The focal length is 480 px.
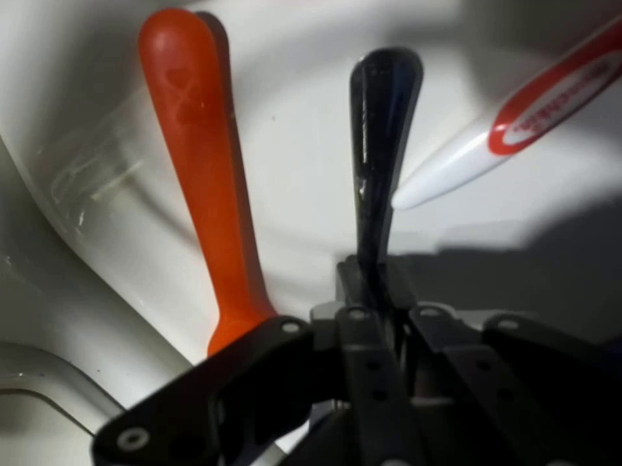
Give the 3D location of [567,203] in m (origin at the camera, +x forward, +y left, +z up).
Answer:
(0.167, -0.087, 0.010)

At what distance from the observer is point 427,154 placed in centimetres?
15.8

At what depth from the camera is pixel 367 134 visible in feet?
0.483

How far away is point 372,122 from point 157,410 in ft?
0.328

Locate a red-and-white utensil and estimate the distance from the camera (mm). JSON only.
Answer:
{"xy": [562, 99], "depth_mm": 136}

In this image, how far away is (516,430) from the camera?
3.14 inches

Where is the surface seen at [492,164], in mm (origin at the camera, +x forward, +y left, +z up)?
(151, -56, 21)

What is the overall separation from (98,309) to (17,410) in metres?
0.059

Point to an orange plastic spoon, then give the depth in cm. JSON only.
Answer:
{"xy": [200, 159], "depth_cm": 15.2}

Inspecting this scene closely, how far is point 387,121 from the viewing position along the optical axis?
14.5cm

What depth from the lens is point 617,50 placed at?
0.430ft

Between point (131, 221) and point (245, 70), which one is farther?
point (131, 221)

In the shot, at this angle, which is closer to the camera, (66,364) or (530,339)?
(530,339)

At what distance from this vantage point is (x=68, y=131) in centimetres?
16.7

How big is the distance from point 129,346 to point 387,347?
0.133m

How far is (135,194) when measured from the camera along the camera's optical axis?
0.171m

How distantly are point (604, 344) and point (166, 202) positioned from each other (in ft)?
0.590

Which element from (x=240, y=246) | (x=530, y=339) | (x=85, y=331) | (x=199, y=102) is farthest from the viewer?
(x=85, y=331)

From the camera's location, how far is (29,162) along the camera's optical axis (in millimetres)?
173

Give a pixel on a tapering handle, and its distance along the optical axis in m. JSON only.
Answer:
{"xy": [385, 116], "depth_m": 0.145}
